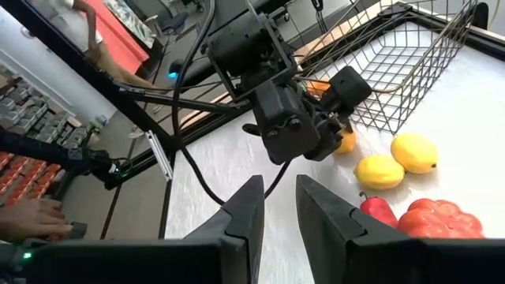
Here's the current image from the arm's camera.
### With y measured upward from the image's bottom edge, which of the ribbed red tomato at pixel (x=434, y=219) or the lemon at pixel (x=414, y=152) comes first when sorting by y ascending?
the ribbed red tomato

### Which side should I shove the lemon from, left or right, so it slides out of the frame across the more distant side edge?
right

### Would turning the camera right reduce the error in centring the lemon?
yes

